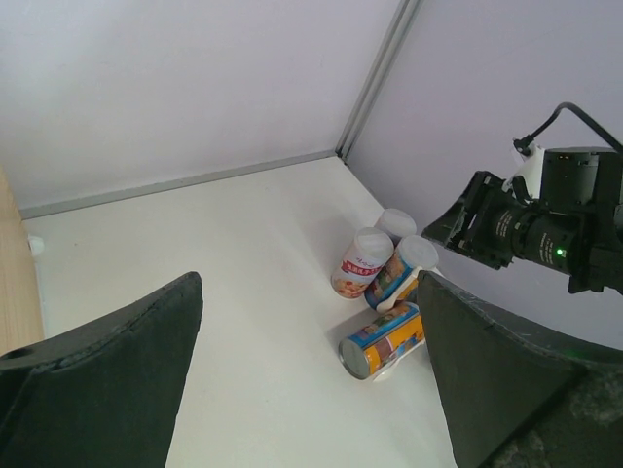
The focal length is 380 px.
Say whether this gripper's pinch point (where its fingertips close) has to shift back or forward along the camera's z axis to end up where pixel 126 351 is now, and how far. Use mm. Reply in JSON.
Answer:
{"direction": "back", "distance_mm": 60}

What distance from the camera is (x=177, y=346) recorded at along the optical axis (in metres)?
0.122

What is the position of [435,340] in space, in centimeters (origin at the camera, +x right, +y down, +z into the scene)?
(4.1, 3.6, 12.8)

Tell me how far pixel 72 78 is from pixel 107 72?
1.70 inches

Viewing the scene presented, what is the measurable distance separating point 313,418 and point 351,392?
0.072m

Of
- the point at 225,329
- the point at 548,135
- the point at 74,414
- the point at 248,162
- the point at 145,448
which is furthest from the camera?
the point at 248,162

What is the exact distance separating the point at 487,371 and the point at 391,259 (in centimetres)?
51.9

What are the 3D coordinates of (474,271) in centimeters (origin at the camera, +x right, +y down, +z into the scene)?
(33.1, 7.6, 78.0)

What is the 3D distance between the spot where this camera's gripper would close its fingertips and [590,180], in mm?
310

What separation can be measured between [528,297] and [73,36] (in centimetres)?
82.2

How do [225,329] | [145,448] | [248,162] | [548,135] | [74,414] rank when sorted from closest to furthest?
1. [74,414]
2. [145,448]
3. [225,329]
4. [548,135]
5. [248,162]

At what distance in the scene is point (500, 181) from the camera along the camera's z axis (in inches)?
17.28

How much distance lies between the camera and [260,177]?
79.3 centimetres

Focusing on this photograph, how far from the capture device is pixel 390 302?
62.8 cm

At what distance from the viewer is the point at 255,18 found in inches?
22.44

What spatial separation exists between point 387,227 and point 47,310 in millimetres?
510

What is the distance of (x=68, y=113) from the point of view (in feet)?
1.701

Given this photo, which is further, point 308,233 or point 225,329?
point 308,233

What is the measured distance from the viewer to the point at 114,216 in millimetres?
621

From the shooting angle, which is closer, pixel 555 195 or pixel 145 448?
pixel 145 448

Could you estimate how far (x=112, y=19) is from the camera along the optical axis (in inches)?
18.22

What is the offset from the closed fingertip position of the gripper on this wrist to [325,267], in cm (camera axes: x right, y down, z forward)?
(2.3, 4.2, 54.7)

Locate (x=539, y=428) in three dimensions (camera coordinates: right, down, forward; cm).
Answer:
(4.2, 3.6, 7.0)

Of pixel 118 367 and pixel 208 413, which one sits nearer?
pixel 118 367

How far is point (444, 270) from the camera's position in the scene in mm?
838

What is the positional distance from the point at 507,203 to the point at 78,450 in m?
0.443

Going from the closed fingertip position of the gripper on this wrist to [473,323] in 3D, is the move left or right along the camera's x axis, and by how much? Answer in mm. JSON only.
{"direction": "right", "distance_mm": 43}
